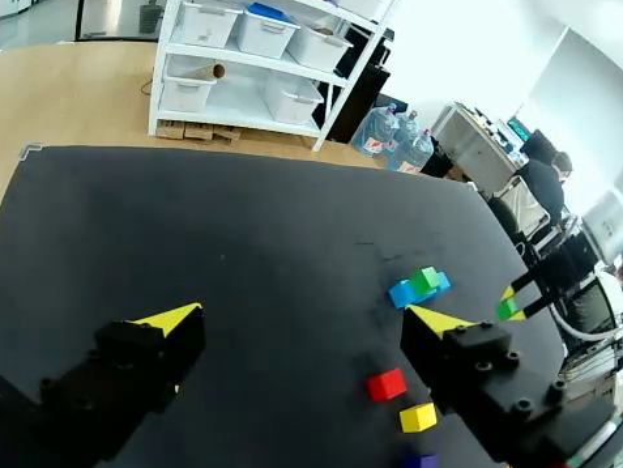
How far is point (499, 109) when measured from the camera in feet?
8.203

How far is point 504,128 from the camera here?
2282 millimetres

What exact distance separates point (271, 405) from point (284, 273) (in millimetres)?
159

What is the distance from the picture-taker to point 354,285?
36.8 centimetres

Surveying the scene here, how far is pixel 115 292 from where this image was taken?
0.224 metres

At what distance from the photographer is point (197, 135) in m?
1.428

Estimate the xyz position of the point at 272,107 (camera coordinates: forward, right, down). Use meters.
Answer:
(1.590, -0.245, -0.790)

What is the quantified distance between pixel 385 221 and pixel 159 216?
37.1cm

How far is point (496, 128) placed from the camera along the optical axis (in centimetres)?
213.4

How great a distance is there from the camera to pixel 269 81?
1.612 metres

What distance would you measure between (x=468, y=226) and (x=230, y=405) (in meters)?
0.666

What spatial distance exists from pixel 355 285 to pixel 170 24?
1330mm

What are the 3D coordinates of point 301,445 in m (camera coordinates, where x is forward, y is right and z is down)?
(0.214, -0.008, 0.211)

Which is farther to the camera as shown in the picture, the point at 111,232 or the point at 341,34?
the point at 341,34

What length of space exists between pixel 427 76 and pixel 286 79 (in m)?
1.445

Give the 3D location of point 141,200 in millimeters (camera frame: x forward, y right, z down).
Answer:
(298, -214, -38)

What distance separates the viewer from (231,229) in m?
0.337

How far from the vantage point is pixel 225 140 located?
1.554 metres

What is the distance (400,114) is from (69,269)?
2303 mm

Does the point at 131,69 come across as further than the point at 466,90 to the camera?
No

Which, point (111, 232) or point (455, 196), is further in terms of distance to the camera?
point (455, 196)

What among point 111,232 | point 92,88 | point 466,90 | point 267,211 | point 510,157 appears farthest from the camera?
point 466,90

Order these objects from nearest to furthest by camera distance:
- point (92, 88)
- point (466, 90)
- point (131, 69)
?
point (92, 88)
point (131, 69)
point (466, 90)
